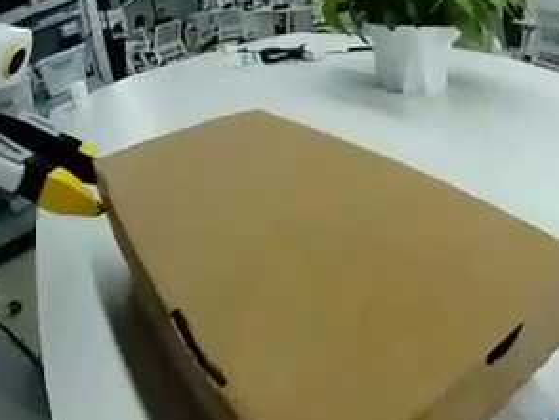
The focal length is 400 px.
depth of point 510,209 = 13.2 in
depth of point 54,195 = 10.0 in
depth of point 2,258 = 79.2 in
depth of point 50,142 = 11.7 in
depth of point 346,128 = 22.4 in
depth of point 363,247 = 6.0 in
